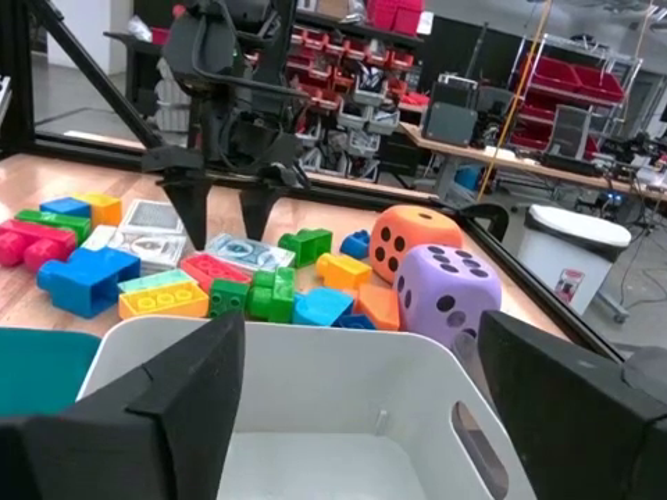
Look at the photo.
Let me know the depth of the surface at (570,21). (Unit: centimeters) About 462.9 centimeters.
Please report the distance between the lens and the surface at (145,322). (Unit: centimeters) About 23.6 centimeters.
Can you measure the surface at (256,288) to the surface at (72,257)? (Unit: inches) About 6.2 inches.
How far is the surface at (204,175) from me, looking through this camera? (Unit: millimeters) About 425 millimeters.
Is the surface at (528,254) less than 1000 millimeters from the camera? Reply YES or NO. NO.
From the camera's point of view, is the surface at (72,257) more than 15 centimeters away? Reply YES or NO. YES.
